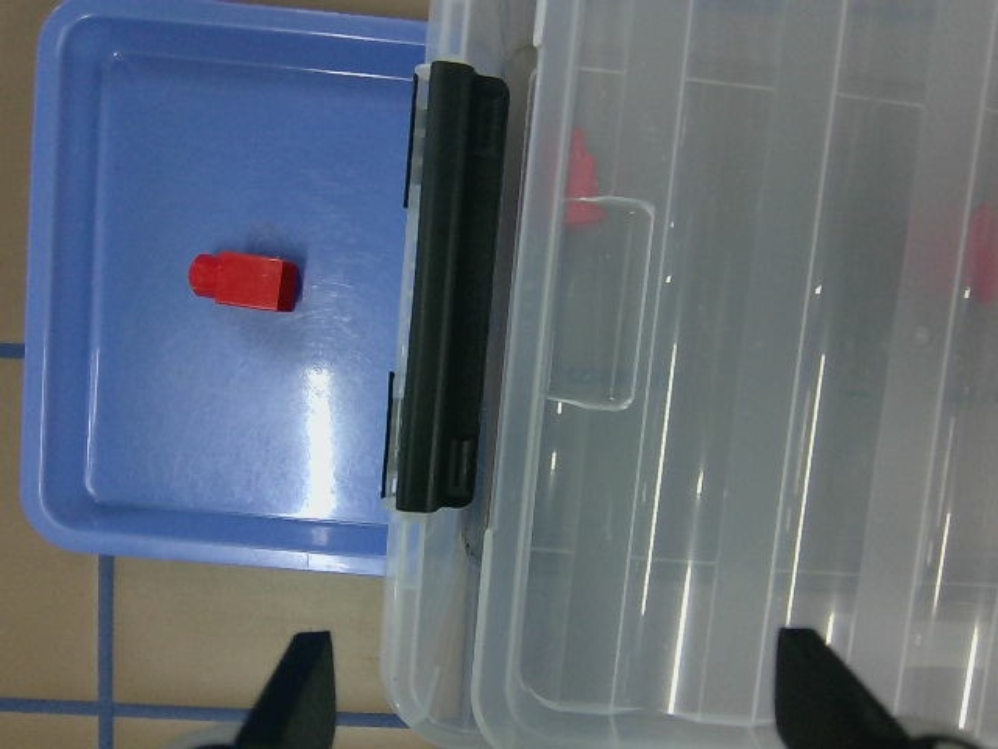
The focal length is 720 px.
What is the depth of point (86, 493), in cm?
46.2
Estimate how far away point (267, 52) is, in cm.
43.4
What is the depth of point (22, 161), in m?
0.448
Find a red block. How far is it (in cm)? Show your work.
Location: (237, 280)
Edge pixels: (189, 273), (297, 288)
Span in the image = √((297 - 189)² + (288 - 273)²) = 109 px
Physical span ≈ 6.3 cm
Distance from the camera = focal length · physical span / span in the image = 720 · 6.3 / 109 = 41.6 cm
